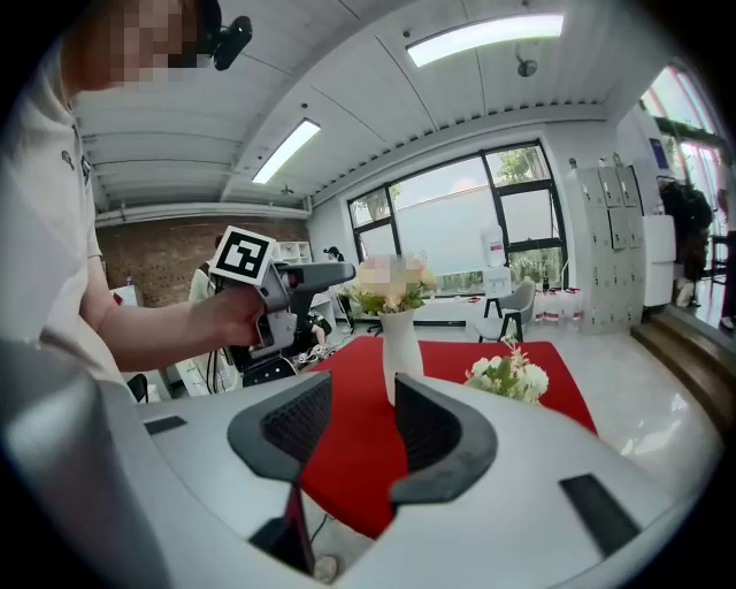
The image puts the spot at (x=414, y=154) at a depth of 2.2m.
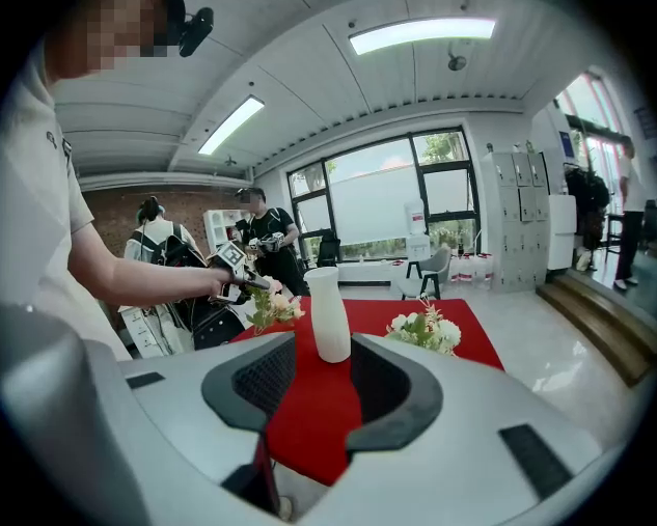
The image puts the spot at (x=321, y=387) at a depth of 0.3m.
